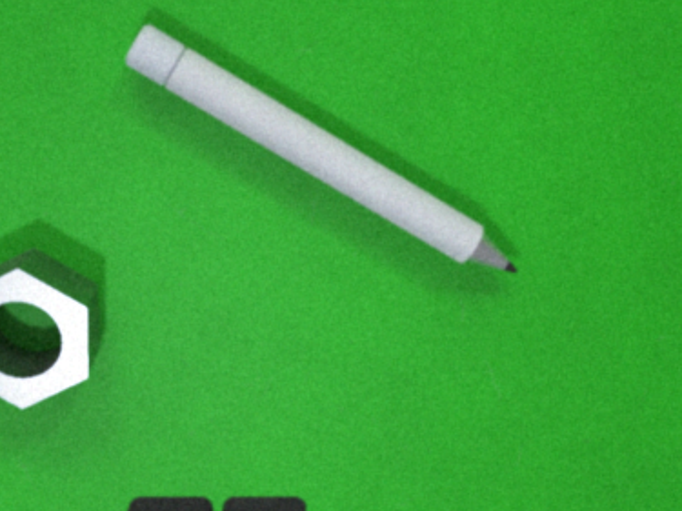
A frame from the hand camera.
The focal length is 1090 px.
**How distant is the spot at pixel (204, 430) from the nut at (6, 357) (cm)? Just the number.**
7

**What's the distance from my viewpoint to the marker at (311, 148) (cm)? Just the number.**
31

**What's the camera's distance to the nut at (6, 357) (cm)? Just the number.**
33

